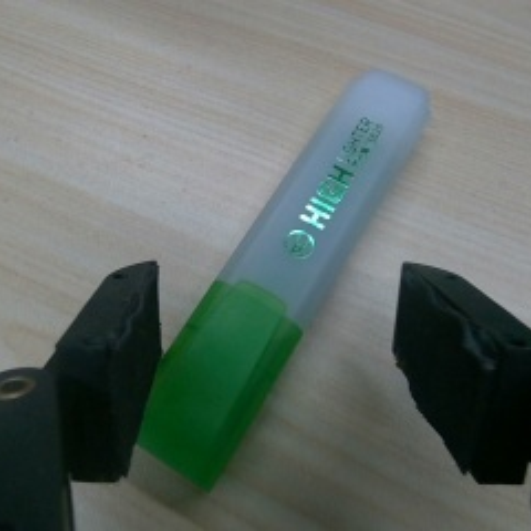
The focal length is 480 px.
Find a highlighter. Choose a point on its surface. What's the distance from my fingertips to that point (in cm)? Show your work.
Where the fingertips would meet: at (273, 293), depth ≈ 11.2 cm
Highlighter: at (235, 344), depth ≈ 11.0 cm
Ahead = object depth − fingertip depth = 11.0 − 11.2 = -0.2 cm
Right of the fingertips ≈ -0.9 cm
Down from the fingertips ≈ 1.2 cm
Total distance = √(ahead² + right² + down²) = √((-0.2)² + (-0.9)² + 1.2²) = 1.5 cm
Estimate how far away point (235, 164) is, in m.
0.14
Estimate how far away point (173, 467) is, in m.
0.10
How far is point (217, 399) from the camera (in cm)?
10.6
